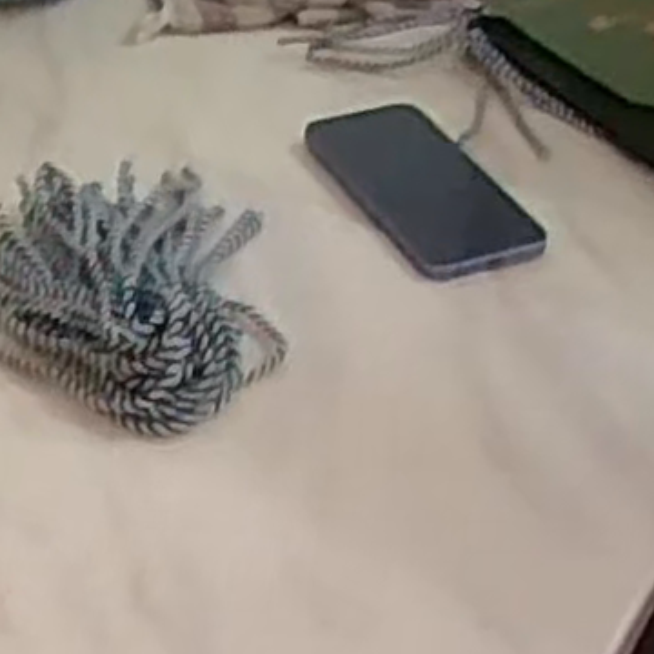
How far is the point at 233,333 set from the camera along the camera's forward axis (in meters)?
0.606

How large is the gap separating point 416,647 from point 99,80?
17.10 inches

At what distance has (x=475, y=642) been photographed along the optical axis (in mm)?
505

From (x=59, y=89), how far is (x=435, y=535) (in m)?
0.387

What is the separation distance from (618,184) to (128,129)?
26.7 centimetres

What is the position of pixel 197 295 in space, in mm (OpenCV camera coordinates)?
(-57, -14, 625)

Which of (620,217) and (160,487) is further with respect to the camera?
(620,217)

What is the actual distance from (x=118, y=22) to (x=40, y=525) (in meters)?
0.424

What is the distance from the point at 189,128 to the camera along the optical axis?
2.528 ft

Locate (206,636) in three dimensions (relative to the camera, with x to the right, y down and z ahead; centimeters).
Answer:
(-4.1, 10.6, 49.6)

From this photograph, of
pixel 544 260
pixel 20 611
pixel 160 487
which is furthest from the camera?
pixel 544 260

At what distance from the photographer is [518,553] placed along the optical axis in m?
0.544

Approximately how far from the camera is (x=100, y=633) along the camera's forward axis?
49.1 cm

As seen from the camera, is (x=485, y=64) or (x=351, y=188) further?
(x=485, y=64)

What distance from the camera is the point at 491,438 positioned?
593mm

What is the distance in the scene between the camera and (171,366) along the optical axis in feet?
1.896

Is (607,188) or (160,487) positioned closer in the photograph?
(160,487)

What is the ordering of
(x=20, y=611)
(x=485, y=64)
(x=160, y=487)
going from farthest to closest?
(x=485, y=64) > (x=160, y=487) > (x=20, y=611)

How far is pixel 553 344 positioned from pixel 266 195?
0.570 feet

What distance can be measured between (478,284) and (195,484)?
187mm

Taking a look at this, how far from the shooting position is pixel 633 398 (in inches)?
24.19

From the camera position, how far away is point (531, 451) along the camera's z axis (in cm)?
58.9

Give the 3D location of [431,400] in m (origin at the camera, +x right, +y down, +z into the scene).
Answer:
(0.045, 0.031, 0.607)
